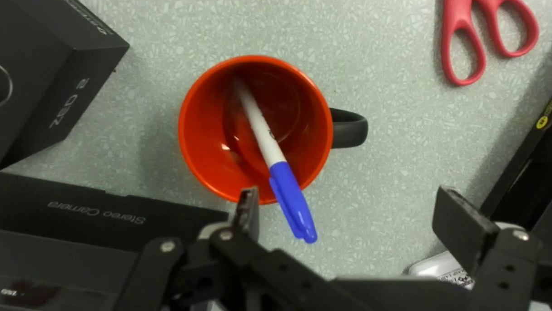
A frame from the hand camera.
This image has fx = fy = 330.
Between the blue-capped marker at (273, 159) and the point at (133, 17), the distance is 6.3 inches.
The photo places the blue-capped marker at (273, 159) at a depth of 7.8 inches.
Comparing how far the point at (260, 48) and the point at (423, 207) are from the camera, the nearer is the point at (260, 48).
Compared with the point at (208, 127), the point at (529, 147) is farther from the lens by 1.6 inches.
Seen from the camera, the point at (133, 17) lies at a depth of 10.0 inches.
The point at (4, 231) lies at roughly 8.9 inches from the camera.
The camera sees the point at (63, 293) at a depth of 9.6 inches.
